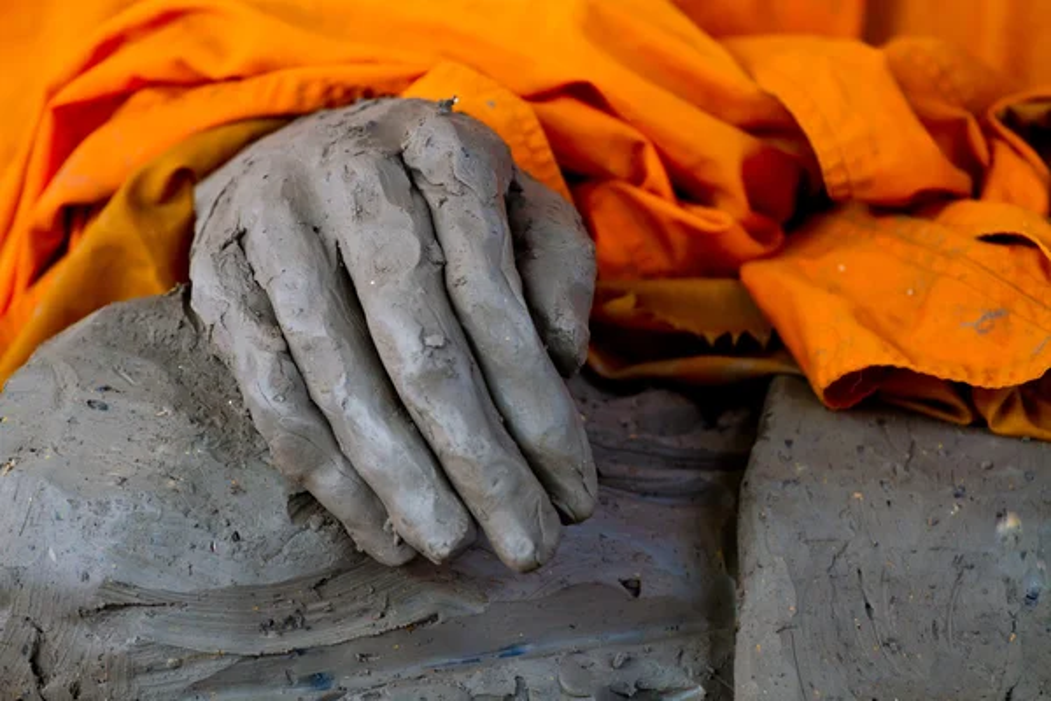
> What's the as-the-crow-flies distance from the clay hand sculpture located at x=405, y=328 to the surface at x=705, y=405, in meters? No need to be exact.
That's roughly 0.23 meters.
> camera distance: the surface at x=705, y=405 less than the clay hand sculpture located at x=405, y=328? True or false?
false
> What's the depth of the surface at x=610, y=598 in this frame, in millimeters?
629 millimeters, roughly.
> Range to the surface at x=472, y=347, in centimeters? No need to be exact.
57 centimeters or so.
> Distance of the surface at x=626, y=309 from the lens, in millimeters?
I'd say 731 millimeters.
